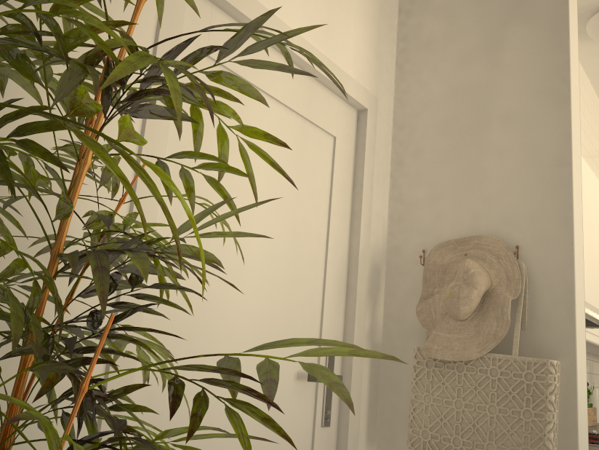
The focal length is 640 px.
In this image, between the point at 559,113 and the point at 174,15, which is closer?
the point at 174,15

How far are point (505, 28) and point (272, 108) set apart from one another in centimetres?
89

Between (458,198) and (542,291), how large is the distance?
0.40 metres

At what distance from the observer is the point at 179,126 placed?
814mm

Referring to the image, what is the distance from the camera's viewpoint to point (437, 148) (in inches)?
84.8

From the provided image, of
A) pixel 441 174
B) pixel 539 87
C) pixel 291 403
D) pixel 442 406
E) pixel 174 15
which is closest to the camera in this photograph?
pixel 174 15

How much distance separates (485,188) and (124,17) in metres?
1.22

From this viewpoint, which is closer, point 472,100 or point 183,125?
point 183,125

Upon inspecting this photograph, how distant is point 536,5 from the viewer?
2063mm

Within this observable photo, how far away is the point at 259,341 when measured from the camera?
166 centimetres

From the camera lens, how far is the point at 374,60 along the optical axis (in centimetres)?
220

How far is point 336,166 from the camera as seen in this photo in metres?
2.01

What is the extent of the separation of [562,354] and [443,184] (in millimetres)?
648

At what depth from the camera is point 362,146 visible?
6.89ft

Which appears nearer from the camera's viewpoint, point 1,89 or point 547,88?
point 1,89

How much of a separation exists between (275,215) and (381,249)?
0.54 meters

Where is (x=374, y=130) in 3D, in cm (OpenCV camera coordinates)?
(25, -32, 215)

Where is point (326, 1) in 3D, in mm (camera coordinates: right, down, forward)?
(84, -687, 1968)

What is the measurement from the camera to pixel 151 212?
1331mm

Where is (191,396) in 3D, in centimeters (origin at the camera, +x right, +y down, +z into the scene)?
(-24, 38, 145)

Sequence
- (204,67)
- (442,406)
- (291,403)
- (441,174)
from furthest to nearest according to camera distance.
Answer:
(441,174) > (442,406) > (291,403) > (204,67)

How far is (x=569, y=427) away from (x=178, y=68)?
1553 mm

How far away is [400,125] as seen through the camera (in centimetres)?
226
